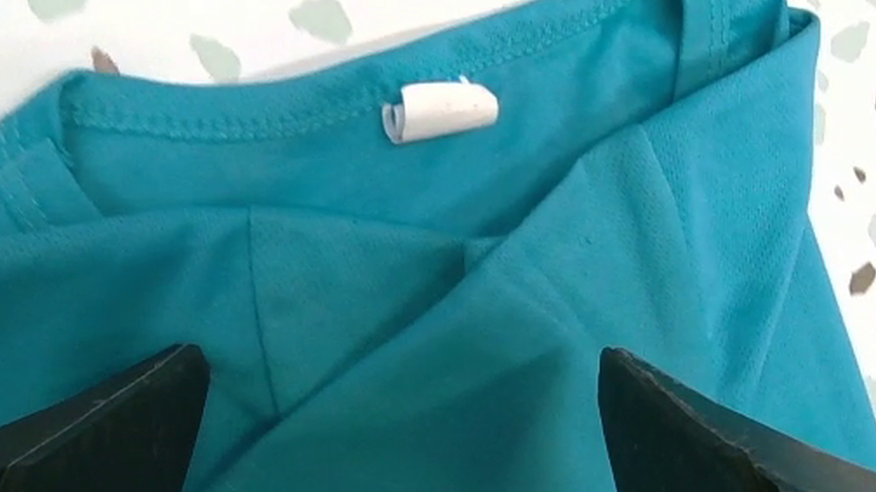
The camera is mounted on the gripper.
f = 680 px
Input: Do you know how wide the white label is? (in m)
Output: 0.013 meters
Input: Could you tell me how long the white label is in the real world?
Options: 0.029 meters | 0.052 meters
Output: 0.029 meters
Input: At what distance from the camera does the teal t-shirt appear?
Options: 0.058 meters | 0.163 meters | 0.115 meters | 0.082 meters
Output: 0.163 meters
